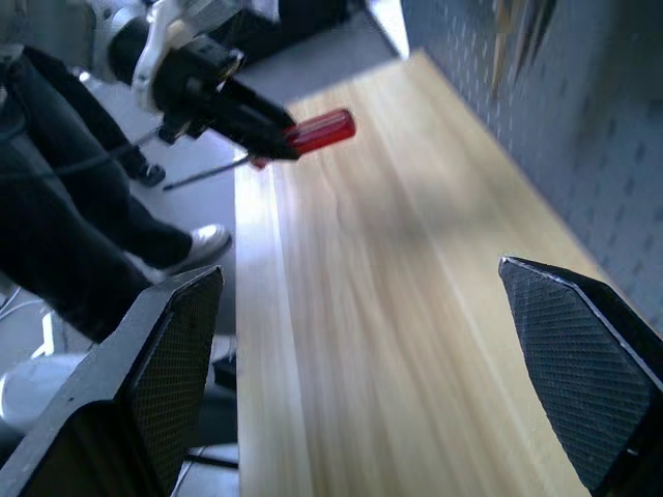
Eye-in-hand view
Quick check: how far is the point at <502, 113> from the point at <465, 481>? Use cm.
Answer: 30.1 centimeters.
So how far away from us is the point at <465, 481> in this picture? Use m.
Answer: 0.232 meters.
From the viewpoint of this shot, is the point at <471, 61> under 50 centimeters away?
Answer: Yes.
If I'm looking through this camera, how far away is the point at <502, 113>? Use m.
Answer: 0.366 meters.
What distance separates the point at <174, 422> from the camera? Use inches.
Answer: 2.8 inches.
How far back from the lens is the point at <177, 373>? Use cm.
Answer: 7.3 centimeters.
